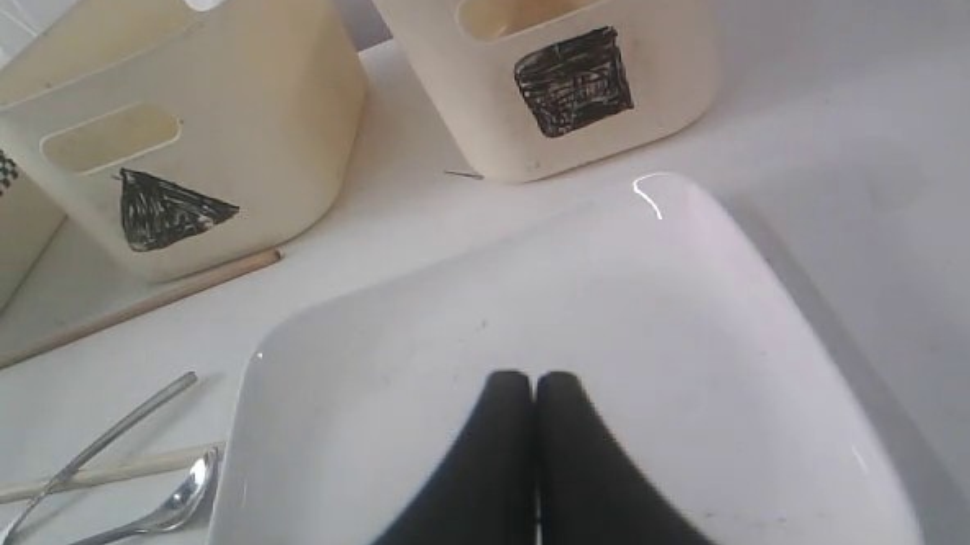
<question>How far off are the gripper fingertips from the plate at (688, 344)?
A. 62.0 centimetres
B. 22.5 centimetres
C. 37.3 centimetres</question>
<answer>B</answer>
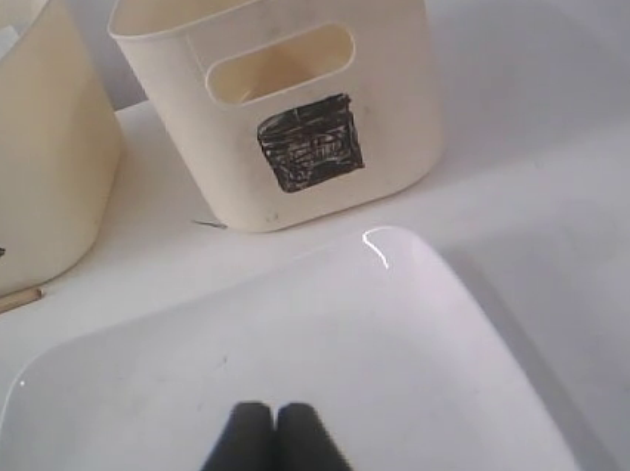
<question>How far off are the gripper fingertips from the white plate at (413, 363)?
A. 23.1 centimetres
B. 13.2 centimetres</question>
<answer>A</answer>
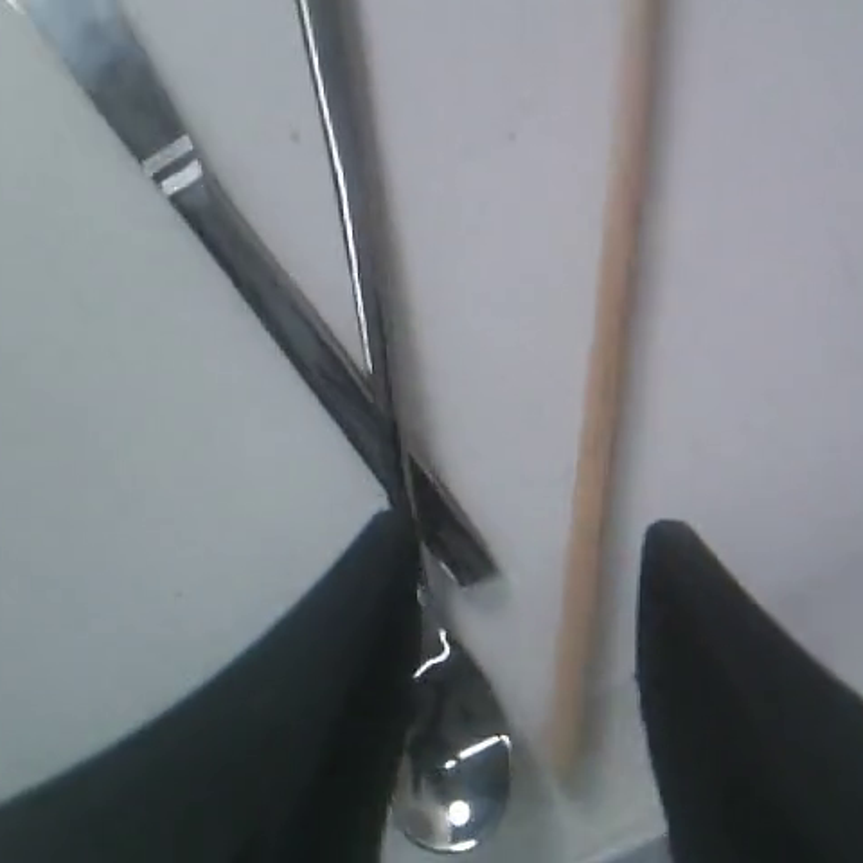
<question>How far off are the gripper fingertips from the wooden chopstick at (608, 358)?
A. 4.8 centimetres
B. 10.3 centimetres</question>
<answer>B</answer>
